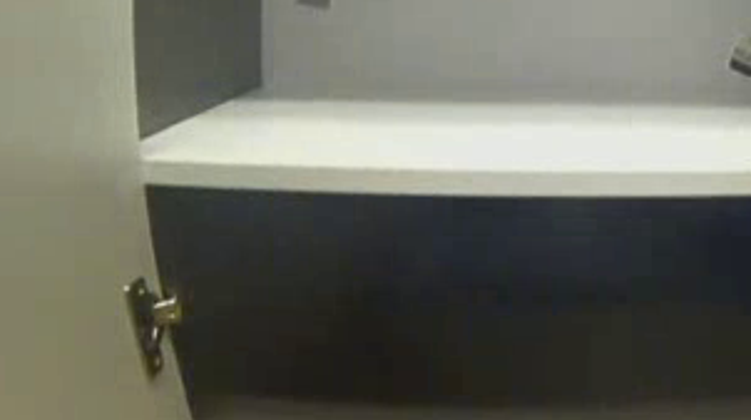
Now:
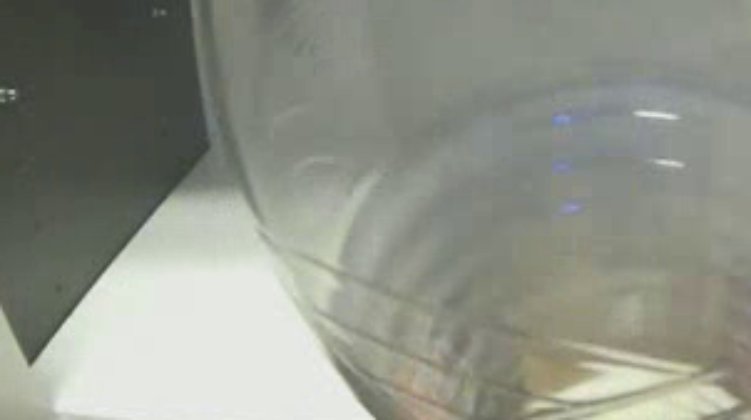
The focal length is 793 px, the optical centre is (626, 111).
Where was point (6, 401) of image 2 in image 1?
[116, 151]
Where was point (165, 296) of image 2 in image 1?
[224, 130]
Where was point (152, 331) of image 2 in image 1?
[214, 139]
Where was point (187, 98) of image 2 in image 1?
[249, 39]
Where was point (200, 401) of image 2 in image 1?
[245, 158]
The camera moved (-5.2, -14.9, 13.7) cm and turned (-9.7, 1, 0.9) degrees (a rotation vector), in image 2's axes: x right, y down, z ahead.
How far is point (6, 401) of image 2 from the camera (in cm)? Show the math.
In image 1: (116, 151)
Lens distortion: too large to triangulate
Depth: about 18.3 cm
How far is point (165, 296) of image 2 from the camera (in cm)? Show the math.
In image 1: (224, 130)
Lens distortion: too large to triangulate
Depth: about 29.7 cm
